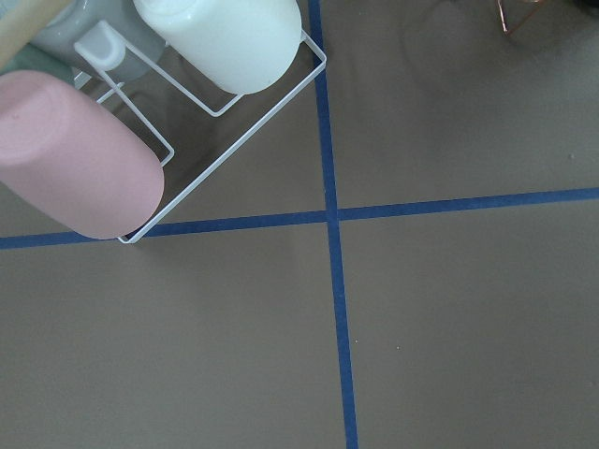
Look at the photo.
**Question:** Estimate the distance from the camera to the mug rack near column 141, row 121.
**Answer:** The depth is 368 millimeters.

